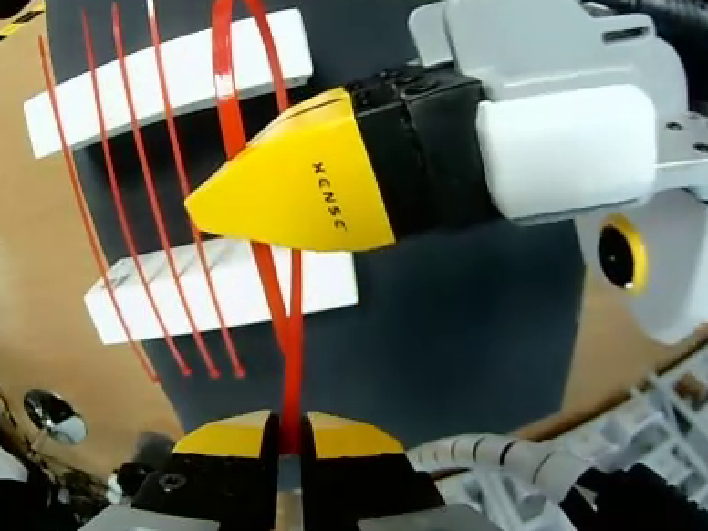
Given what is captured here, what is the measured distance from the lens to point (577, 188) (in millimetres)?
56

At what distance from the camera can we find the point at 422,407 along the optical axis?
1.961ft

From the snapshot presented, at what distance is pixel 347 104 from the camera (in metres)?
0.07

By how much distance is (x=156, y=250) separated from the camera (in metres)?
0.43

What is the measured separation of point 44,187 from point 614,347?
278.5 cm

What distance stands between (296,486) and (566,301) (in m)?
0.57

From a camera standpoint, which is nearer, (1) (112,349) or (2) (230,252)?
(2) (230,252)

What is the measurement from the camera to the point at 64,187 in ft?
3.36

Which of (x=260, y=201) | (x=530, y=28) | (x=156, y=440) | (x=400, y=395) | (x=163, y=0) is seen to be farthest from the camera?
(x=156, y=440)

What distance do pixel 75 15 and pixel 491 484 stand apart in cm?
227.5

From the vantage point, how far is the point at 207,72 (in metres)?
0.28

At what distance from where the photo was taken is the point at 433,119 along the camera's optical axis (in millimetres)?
59

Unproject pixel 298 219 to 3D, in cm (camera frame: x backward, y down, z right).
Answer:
(-7.5, -0.9, -1.1)

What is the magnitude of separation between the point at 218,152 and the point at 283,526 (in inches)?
53.61

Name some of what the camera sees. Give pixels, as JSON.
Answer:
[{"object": "thin red tape", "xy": [291, 327]}]

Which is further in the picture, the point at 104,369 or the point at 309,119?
the point at 104,369

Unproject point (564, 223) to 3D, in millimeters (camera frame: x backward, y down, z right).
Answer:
(-521, -59, 321)

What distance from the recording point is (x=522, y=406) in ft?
2.11
